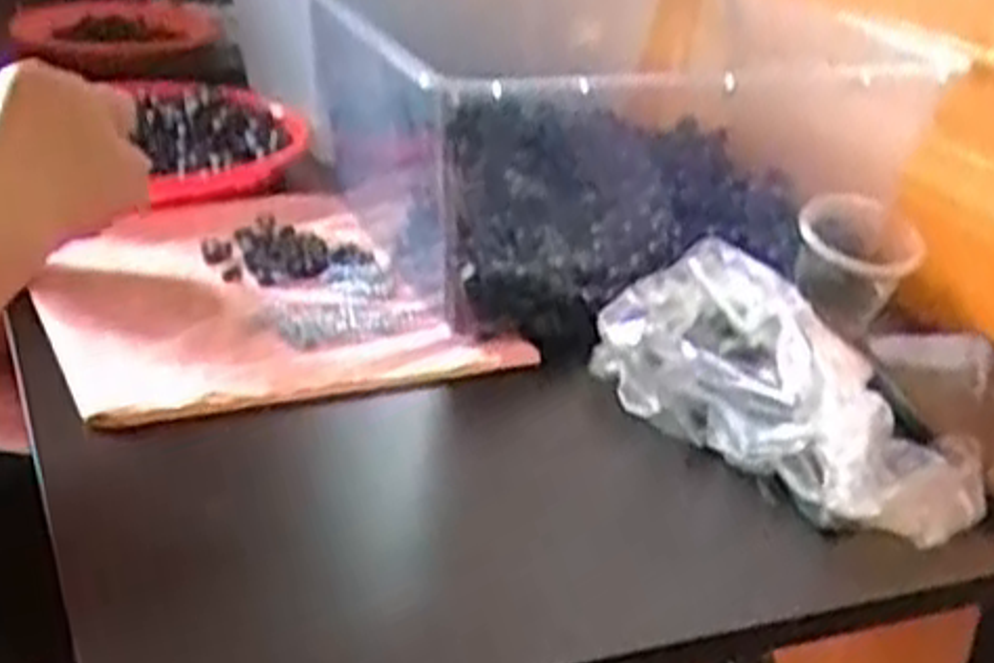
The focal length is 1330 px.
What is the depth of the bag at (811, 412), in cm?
61.4
